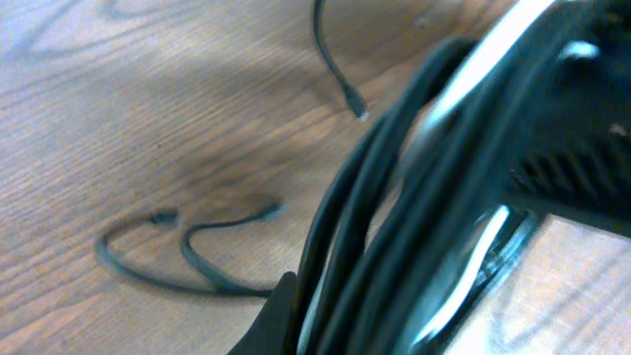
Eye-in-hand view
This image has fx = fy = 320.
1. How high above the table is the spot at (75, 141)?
0 millimetres
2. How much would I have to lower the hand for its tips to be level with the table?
174 millimetres
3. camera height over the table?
274 millimetres
